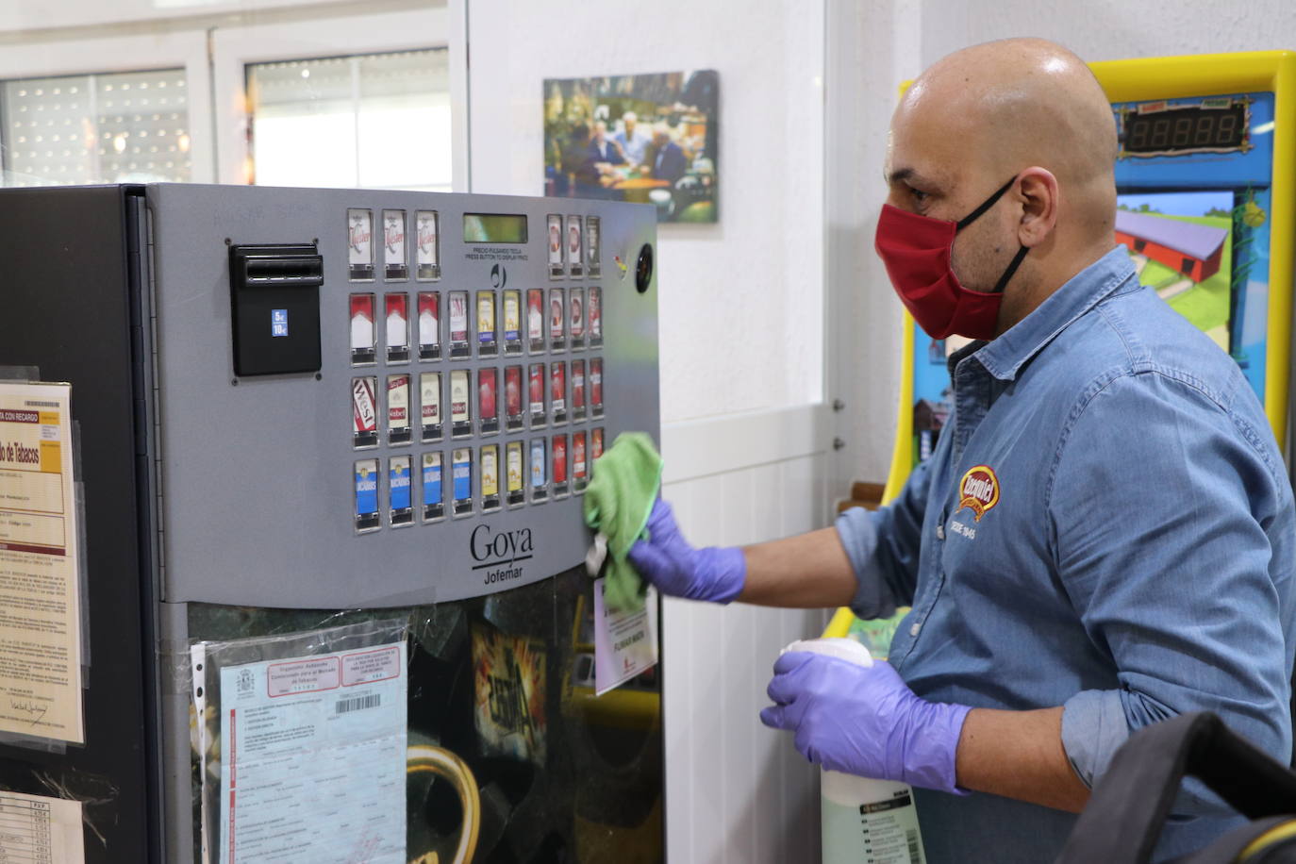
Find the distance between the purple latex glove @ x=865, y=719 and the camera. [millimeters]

around 1711 mm

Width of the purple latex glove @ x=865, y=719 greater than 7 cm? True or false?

true

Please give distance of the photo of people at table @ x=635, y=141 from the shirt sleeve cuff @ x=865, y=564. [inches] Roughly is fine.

around 28 in

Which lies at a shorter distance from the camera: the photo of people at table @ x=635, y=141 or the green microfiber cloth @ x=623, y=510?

the green microfiber cloth

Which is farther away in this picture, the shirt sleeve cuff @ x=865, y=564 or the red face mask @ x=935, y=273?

the shirt sleeve cuff

